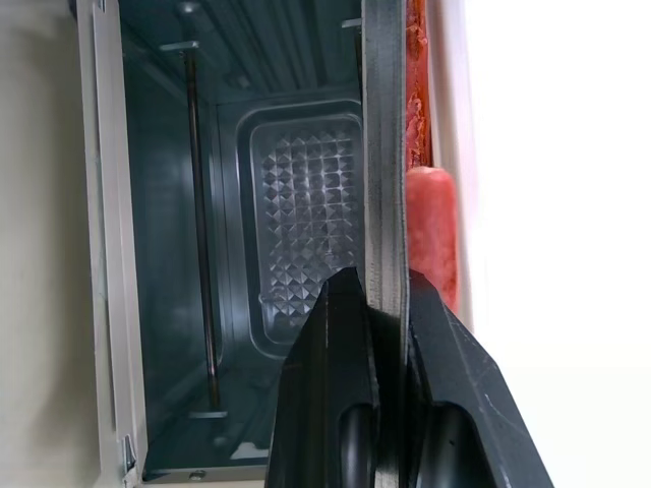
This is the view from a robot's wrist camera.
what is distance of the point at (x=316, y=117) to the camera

~34.4 centimeters

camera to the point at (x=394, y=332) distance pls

~6.5 centimeters

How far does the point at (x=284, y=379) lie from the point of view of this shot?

~6.3 centimeters

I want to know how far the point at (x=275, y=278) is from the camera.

~34.6 centimeters

